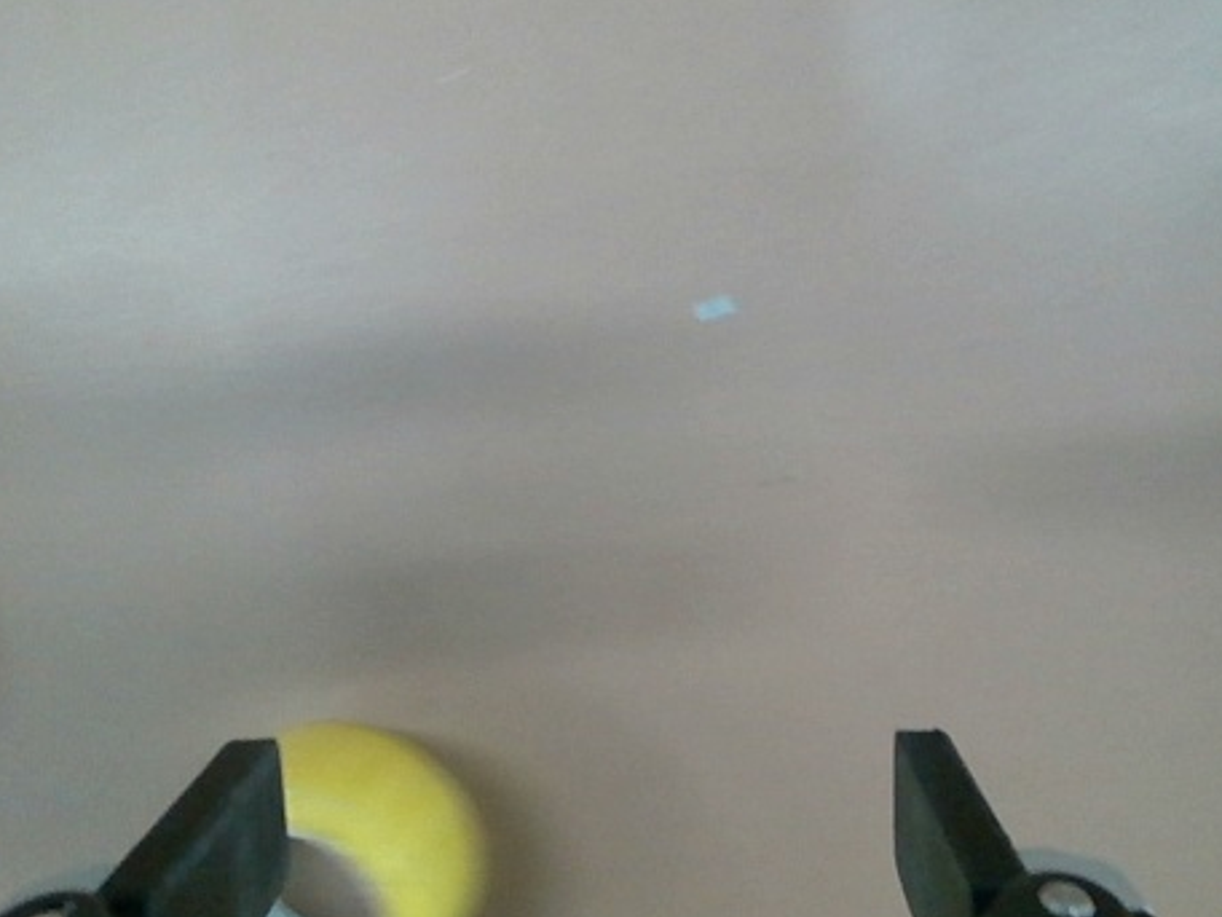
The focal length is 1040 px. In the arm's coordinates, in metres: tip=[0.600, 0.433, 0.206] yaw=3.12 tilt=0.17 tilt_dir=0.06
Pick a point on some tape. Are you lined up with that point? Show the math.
Tape: at (395, 864)
Where the gripper would land: (725, 467)
Error right in the image ≈ -0.109 m
Error up in the image ≈ -0.133 m
Image right, in the arm's axes = (cos(yaw), sin(yaw)) = (cos(3.12), sin(3.12)) = (-1.000, 0.022)
Image up, in the arm's axes = (-sin(yaw), cos(yaw)) = (-0.022, -1.000)
Move = error right × image right + error up × image up = -0.109 × (-1.000, 0.022) + (-0.133) × (-0.022, -1.000) = (0.112, 0.131) m
Goal = tip + move = (0.600, 0.433) + (0.112, 0.131) = (0.712, 0.564) m
Length of the move = √(0.112² + 0.131²) = 0.172 m
Lined up (within 0.02 m)? 0.172 ≥ 0.02, so no
